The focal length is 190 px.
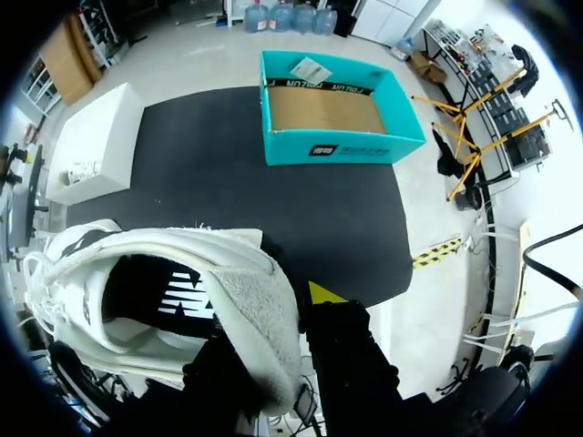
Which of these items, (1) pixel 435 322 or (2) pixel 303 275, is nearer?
(2) pixel 303 275

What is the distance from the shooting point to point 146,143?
42.6 centimetres

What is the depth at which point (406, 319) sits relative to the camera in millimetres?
1276

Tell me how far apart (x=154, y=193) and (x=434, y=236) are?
1977 millimetres

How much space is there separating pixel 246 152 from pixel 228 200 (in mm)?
134

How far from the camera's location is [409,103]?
0.407 metres

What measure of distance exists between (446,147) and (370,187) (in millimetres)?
2043

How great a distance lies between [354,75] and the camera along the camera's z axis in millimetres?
466

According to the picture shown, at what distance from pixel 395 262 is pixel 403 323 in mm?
1288

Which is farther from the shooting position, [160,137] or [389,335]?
[389,335]

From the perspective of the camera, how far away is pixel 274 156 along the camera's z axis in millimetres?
421

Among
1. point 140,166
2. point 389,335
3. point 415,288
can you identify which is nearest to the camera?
point 140,166

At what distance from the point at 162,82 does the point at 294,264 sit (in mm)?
1993

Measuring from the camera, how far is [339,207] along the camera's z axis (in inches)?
19.12

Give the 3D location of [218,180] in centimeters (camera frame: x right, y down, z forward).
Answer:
(-18.5, -8.4, 44.6)

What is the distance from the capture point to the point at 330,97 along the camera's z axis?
53.6 cm

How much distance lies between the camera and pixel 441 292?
4.500 feet

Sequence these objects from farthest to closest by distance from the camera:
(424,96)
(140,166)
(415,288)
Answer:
(424,96), (415,288), (140,166)

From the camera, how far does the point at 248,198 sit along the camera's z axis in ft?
1.481

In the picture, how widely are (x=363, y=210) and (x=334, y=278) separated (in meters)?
0.194

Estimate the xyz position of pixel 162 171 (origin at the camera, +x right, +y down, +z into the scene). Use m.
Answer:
(-0.352, -0.117, 0.425)

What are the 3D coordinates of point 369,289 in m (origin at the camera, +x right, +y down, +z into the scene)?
(0.206, 0.204, 0.466)

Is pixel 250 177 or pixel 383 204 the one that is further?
pixel 383 204
